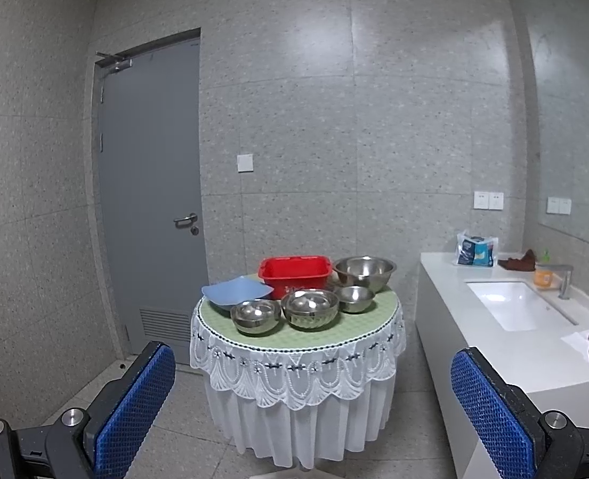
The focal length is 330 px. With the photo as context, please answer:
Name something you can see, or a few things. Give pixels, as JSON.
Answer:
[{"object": "blue plate", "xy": [235, 292]}, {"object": "red tub", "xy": [293, 273]}]

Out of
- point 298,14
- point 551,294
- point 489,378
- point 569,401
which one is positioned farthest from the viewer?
point 298,14

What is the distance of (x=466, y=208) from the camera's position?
1507 mm

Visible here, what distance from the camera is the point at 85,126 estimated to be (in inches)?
70.01

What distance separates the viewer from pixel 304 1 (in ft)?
4.58

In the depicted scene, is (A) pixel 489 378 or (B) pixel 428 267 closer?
(A) pixel 489 378

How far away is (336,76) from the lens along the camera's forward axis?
1.47 meters

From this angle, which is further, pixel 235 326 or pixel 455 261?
pixel 455 261

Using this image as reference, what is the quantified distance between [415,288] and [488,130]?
90.3 centimetres

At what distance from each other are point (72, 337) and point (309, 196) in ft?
5.60

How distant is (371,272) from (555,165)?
3.202 feet

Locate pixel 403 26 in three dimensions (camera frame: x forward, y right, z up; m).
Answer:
(1.344, 0.528, 1.062)

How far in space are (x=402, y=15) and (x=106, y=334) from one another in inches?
105.79

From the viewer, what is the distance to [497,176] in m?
1.44

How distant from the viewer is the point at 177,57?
1.61 meters

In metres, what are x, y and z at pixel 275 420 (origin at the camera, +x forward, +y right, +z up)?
(0.717, -0.050, -0.431)

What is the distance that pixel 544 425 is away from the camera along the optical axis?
0.05m

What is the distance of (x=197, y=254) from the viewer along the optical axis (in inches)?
72.73
